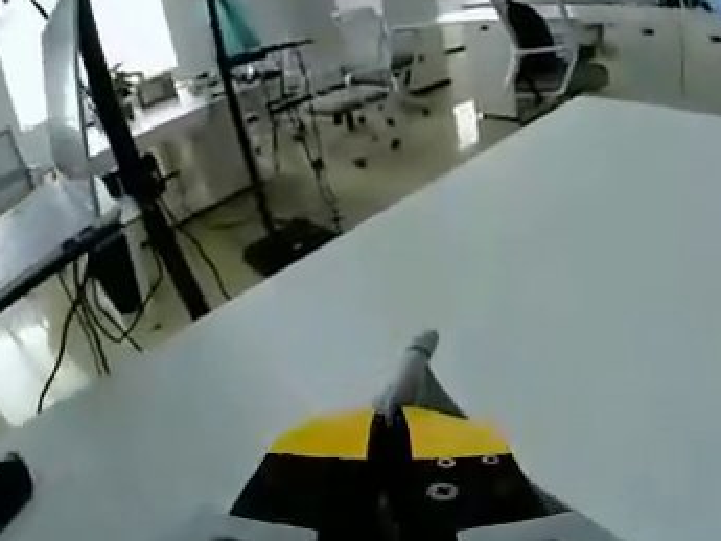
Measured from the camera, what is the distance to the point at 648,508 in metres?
0.18

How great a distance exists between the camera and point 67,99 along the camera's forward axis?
36.6cm

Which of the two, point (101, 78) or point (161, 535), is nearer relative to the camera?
point (161, 535)

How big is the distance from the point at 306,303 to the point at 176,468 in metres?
0.20

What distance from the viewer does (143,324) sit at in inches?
70.58

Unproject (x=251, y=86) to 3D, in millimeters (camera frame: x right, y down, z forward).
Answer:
(-497, -815, 1828)

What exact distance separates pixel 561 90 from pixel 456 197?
1.64 m

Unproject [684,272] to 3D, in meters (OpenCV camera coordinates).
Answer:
(0.286, 0.011, 0.318)

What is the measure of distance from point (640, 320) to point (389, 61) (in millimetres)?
2882

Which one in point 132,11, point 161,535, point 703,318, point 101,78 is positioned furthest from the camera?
point 132,11

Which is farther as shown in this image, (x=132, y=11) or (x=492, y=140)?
(x=132, y=11)

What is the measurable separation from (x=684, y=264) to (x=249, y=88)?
188.2cm

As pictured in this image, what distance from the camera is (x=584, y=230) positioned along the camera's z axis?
409mm

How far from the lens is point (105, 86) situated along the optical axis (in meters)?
0.43

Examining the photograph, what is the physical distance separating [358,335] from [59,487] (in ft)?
0.96

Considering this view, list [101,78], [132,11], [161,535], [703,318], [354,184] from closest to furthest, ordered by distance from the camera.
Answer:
[161,535], [703,318], [101,78], [354,184], [132,11]

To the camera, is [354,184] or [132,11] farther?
[132,11]

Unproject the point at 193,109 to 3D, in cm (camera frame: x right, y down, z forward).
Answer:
(-72.2, -66.7, 170.7)

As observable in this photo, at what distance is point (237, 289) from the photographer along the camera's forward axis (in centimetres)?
187.9

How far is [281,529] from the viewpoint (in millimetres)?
65

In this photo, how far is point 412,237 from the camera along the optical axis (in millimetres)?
478

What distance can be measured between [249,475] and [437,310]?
0.20m

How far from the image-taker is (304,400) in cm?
32.0
